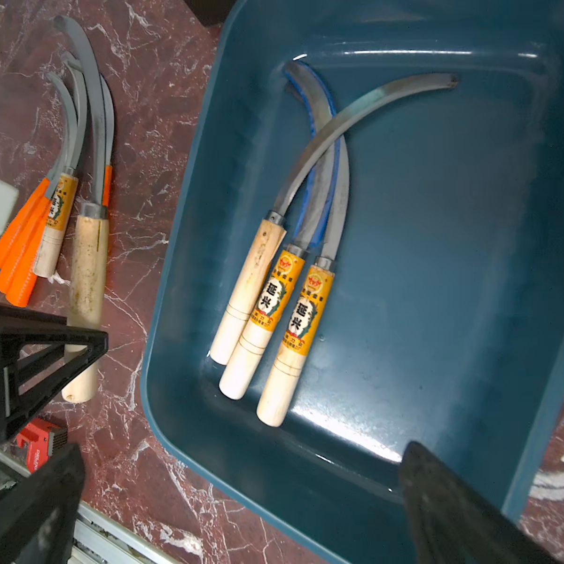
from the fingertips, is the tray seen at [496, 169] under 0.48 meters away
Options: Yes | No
Yes
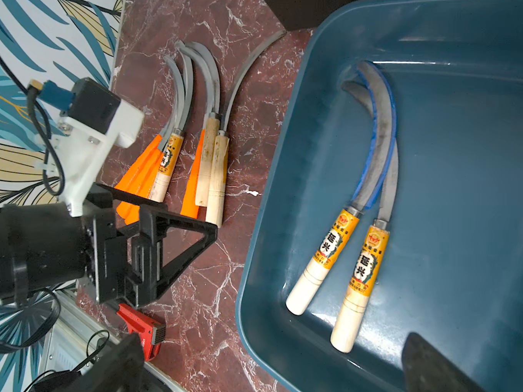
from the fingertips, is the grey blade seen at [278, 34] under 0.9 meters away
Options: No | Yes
Yes
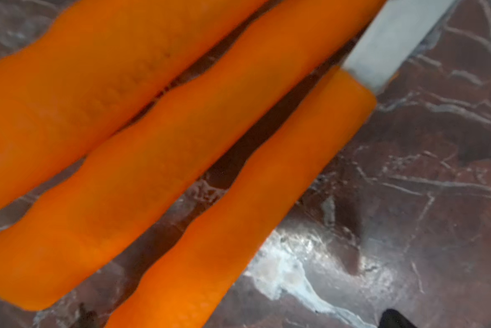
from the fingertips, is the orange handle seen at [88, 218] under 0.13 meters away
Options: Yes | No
Yes
